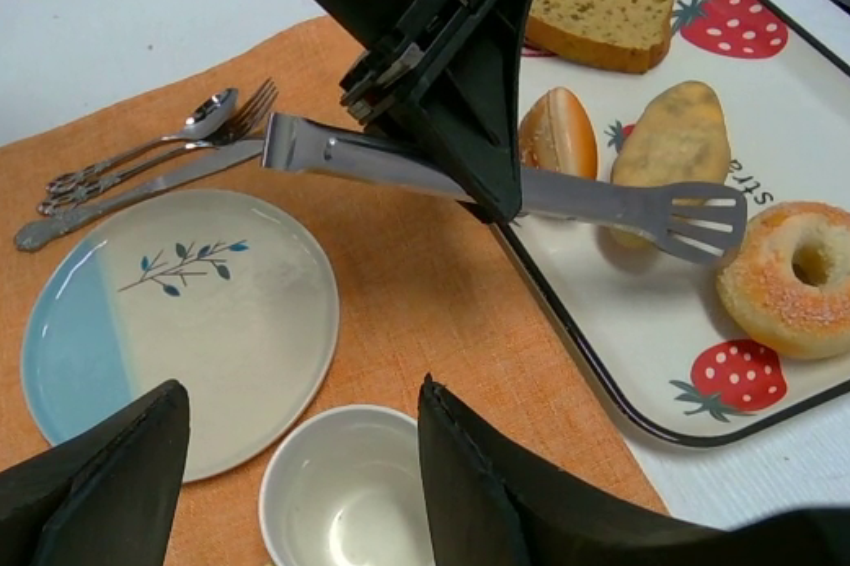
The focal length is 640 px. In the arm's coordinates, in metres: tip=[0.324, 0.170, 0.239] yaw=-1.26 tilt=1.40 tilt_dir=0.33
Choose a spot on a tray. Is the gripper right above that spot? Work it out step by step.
Tray: at (643, 315)
Going straight down, the gripper lands at: (364, 555)
Error right in the picture ~ 0.169 m
Error up in the picture ~ 0.133 m
Picture right, in the arm's axes = (cos(yaw), sin(yaw)) = (cos(-1.26), sin(-1.26)) = (0.306, -0.952)
Picture up, in the arm's axes = (-sin(yaw), cos(yaw)) = (0.952, 0.306)
Move = error right * picture right + error up * picture up = 0.169 * (0.306, -0.952) + 0.133 * (0.952, 0.306) = (0.178, -0.120) m
Target = tip + move = (0.324, 0.170) + (0.178, -0.120) = (0.502, 0.050) m
Distance to move = sqrt(0.178**2 + (-0.120)**2) = 0.215 m
Lined up (within 0.02 m)? 0.215 >= 0.02, so no
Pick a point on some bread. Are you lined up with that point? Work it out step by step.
Bread: at (599, 13)
Going straight down, the gripper lands at: (364, 555)
Error right in the picture ~ 0.182 m
Error up in the picture ~ 0.368 m
Picture right, in the arm's axes = (cos(yaw), sin(yaw)) = (cos(-1.26), sin(-1.26)) = (0.306, -0.952)
Picture up, in the arm's axes = (-sin(yaw), cos(yaw)) = (0.952, 0.306)
Move = error right * picture right + error up * picture up = 0.182 * (0.306, -0.952) + 0.368 * (0.952, 0.306) = (0.406, -0.061) m
Target = tip + move = (0.324, 0.170) + (0.406, -0.061) = (0.730, 0.109) m
Distance to move = sqrt(0.406**2 + (-0.061)**2) = 0.411 m
Lined up (within 0.02 m)? 0.411 >= 0.02, so no
